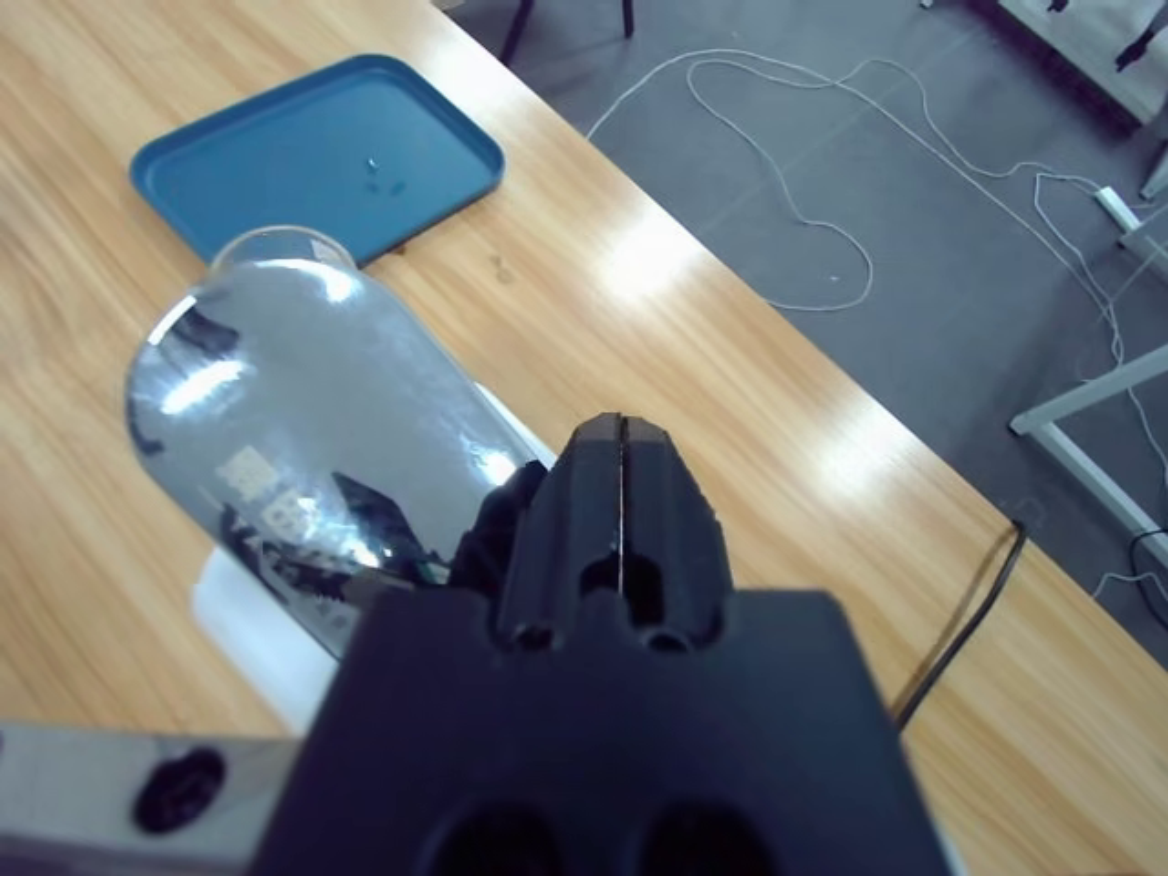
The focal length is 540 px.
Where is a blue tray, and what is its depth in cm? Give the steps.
Position in the image: (354, 150)
Opposite edges: (181, 234), (463, 114)
Size in the image = √((463 − 181)² + (234 − 114)²) = 306 px
True size ≈ 23.8 cm
Distance = focal length × true size / size in the image = 540 × 23.8 / 306 = 42.0 cm
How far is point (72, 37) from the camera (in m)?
0.410
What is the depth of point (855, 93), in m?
1.981
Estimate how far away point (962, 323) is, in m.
1.654
